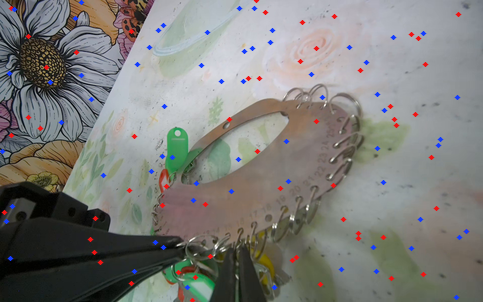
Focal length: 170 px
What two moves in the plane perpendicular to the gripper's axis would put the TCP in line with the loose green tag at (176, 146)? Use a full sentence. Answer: Aiming the tool tip at the loose green tag at (176, 146) without moving forward requires 5.9 centimetres left and 2.0 centimetres up.
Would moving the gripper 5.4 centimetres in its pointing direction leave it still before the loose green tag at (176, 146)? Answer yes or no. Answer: Yes
